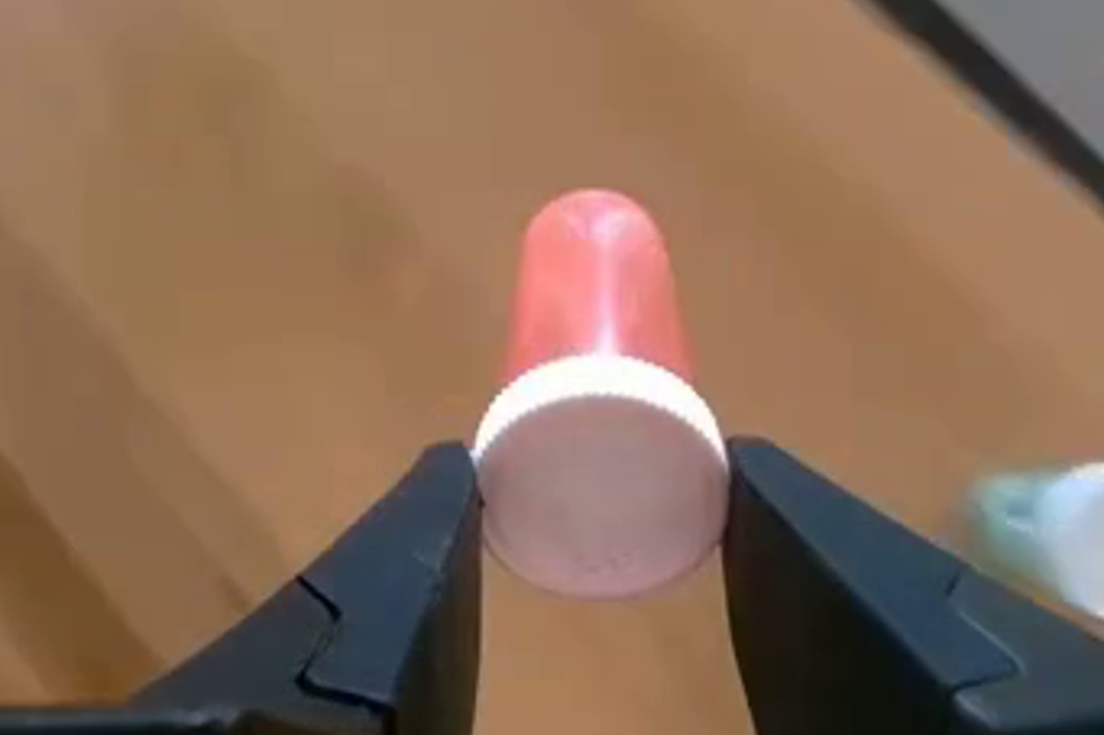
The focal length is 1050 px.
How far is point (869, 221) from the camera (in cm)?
24.5
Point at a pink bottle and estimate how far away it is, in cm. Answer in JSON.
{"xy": [600, 448], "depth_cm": 9.9}
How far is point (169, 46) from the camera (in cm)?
28.0
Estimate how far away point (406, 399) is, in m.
0.258
